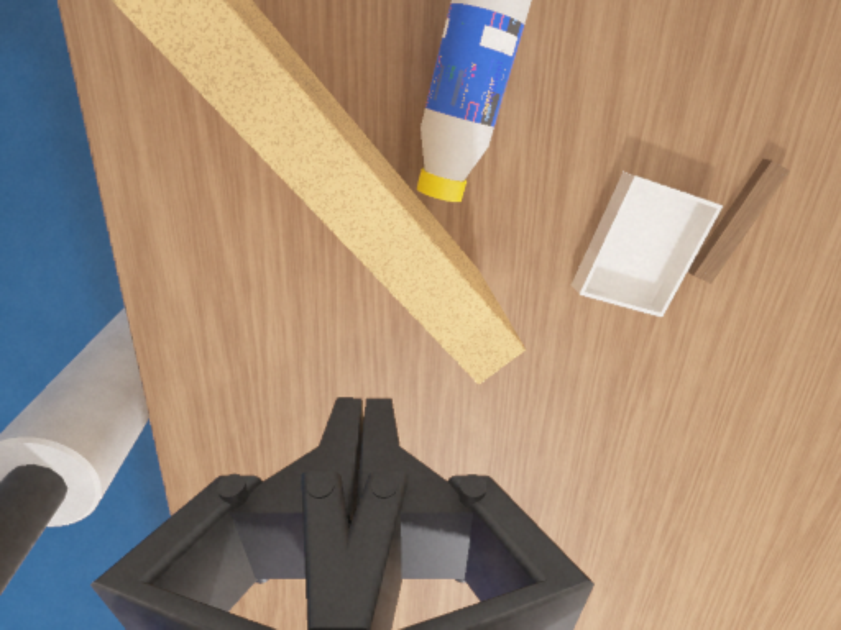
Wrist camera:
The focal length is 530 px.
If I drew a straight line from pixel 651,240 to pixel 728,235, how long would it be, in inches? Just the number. 2.2
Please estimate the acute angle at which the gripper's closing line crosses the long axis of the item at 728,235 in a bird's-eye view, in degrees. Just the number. 66
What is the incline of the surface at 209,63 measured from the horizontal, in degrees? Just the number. 0
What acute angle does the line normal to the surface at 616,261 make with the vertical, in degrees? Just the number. 0
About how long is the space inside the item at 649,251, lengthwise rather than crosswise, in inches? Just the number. 3.3
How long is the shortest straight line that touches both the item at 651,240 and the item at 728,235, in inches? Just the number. 0.5
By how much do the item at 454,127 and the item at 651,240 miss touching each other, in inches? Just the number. 4.2
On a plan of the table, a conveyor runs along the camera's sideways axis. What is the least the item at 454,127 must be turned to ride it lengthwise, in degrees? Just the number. 76
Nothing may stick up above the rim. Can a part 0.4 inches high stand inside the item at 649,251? yes
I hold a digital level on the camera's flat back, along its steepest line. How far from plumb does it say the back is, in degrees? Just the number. 64
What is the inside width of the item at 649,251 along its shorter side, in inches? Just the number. 2.6
